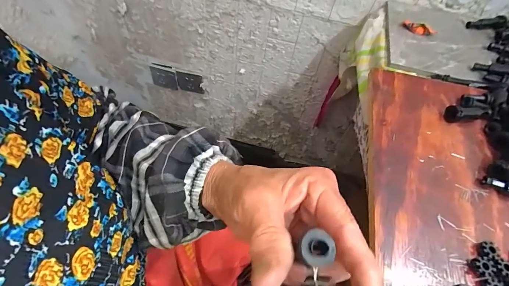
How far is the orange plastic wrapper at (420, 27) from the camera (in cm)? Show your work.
Edge pixels: (401, 25), (434, 31)
Actual size ≈ 6.0 cm
Apparent size = √((434 − 401)² + (31 − 25)²) = 34 px
Focal length ≈ 280 px
Distance = focal length × actual size ÷ apparent size = 280 × 6.0 ÷ 34 = 49.4 cm
